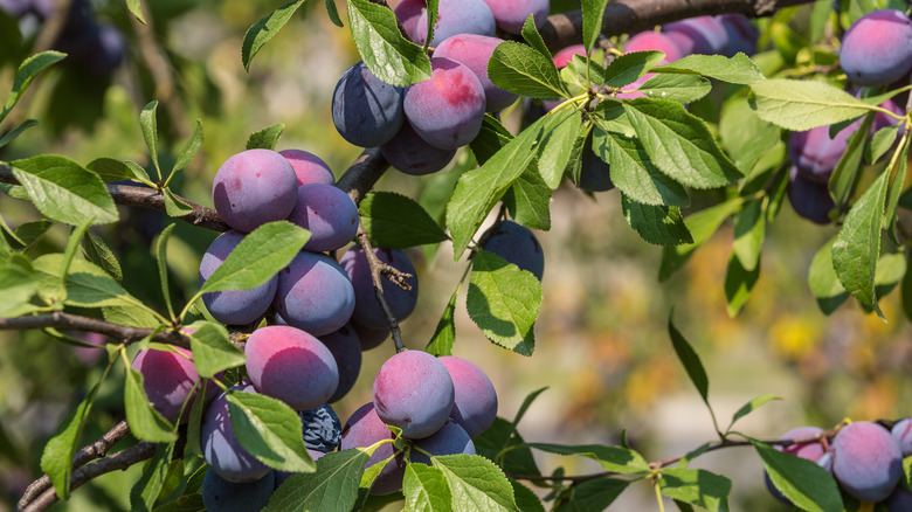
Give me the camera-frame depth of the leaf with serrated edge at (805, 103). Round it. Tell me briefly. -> 59 centimetres.
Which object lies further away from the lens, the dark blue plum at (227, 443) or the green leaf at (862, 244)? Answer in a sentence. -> The green leaf is further away.
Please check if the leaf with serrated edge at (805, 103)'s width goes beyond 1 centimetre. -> yep
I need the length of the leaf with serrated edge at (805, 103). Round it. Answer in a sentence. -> My estimate is 6 centimetres.
